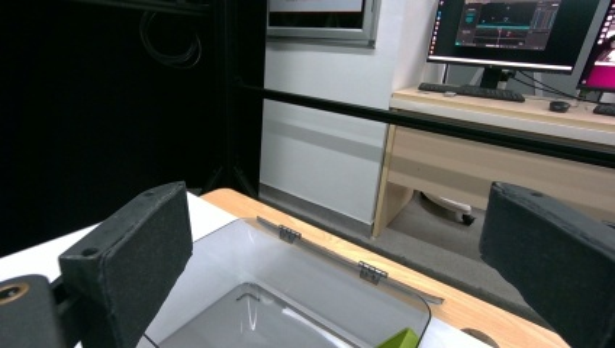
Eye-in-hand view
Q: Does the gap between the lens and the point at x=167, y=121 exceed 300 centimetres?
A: No
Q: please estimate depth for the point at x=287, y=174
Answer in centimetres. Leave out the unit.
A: 183.5
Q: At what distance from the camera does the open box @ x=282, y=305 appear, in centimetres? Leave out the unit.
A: 38.3
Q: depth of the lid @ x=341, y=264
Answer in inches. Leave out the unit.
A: 12.7
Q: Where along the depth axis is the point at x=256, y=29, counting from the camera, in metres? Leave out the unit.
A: 1.360
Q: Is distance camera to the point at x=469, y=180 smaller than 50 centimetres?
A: No
